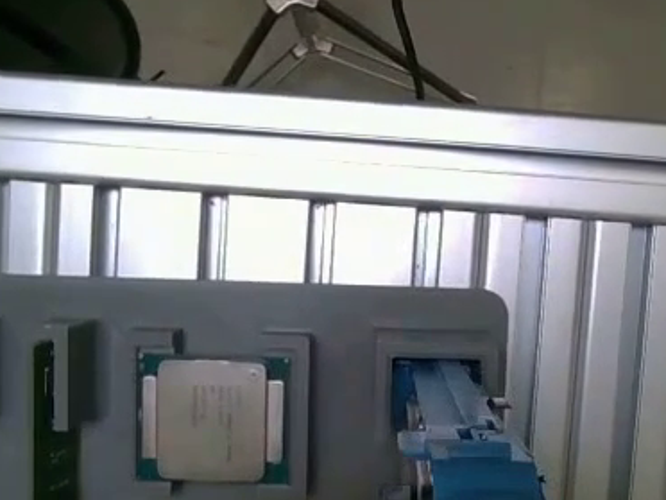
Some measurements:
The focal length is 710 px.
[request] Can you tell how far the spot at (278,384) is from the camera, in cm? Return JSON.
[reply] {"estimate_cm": 25.3}
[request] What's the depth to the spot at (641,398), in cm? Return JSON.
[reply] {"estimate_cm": 26.5}
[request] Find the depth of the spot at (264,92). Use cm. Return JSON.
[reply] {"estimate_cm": 28.2}
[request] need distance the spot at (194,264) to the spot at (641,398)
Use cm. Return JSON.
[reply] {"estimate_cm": 18.1}
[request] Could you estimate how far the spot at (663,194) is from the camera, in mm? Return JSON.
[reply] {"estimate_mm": 270}
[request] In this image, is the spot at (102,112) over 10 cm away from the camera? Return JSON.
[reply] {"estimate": true}
